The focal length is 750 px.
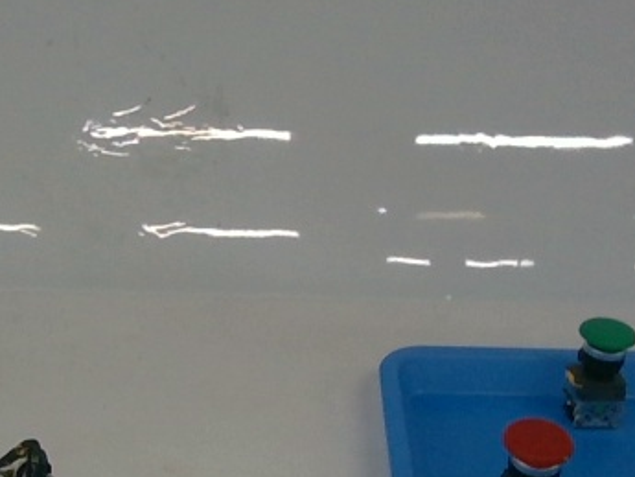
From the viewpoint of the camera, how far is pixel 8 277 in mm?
729

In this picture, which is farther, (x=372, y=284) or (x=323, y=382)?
(x=372, y=284)

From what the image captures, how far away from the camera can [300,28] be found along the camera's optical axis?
0.714 metres

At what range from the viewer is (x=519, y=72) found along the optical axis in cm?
71.4

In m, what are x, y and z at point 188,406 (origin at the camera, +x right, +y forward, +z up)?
(-0.100, 0.558, -0.129)

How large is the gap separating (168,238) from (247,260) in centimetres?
8.1

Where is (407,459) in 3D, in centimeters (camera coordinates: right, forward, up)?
(5.5, 45.4, -13.8)

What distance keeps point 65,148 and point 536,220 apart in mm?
464

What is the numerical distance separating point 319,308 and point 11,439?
0.298 metres

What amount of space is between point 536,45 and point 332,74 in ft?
0.631

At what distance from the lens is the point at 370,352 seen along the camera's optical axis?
627 millimetres

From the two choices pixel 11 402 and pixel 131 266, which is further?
pixel 131 266

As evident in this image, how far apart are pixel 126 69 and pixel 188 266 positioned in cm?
19.9

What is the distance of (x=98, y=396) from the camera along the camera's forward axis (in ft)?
1.860

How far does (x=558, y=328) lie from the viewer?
66.8 cm

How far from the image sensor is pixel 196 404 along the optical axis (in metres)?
0.561

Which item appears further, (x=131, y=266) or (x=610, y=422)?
(x=131, y=266)

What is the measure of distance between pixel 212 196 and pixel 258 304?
116 mm

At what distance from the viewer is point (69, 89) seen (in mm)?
723

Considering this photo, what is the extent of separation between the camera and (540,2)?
0.709 metres

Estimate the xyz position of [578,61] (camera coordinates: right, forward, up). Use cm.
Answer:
(24.3, 71.3, 16.5)
